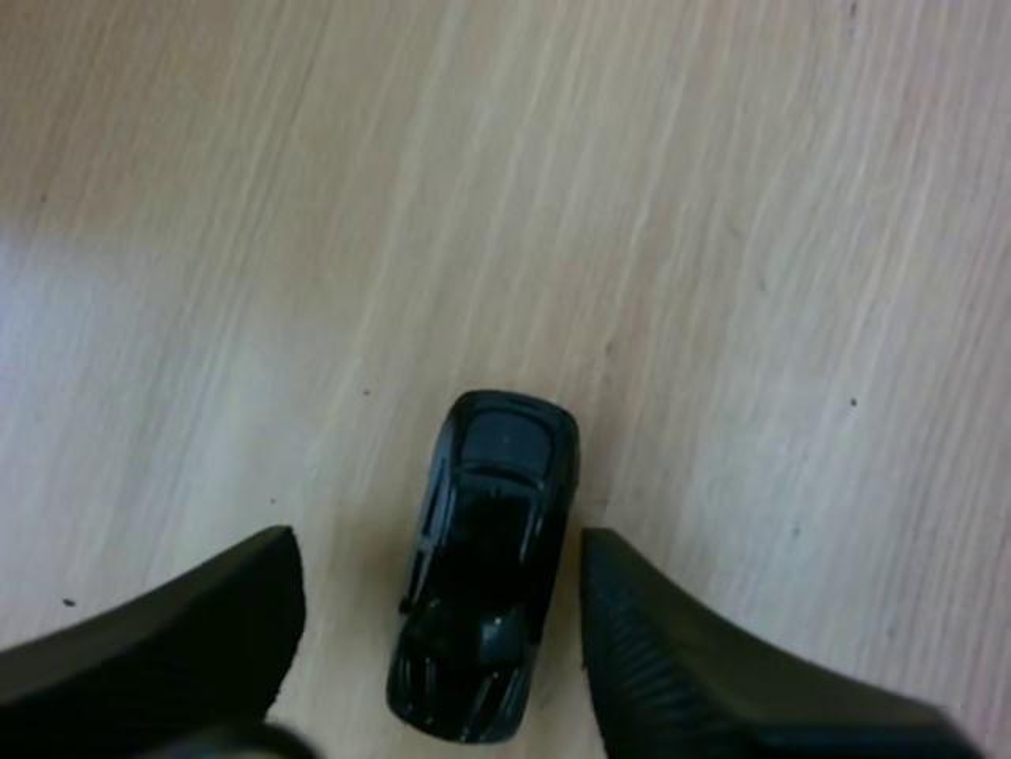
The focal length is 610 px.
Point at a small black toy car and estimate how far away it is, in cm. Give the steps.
Position in the image: (487, 560)
Edge pixels: (415, 551), (554, 583)
Size in the image = sqrt((554 - 415)^2 + (583 - 551)^2) = 143 px
True size: about 2.7 cm
Depth = focal length * true size / size in the image = 610 * 2.7 / 143 = 11.5 cm
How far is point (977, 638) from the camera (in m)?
0.127
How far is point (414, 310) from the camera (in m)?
0.137
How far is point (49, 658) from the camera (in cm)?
6.8
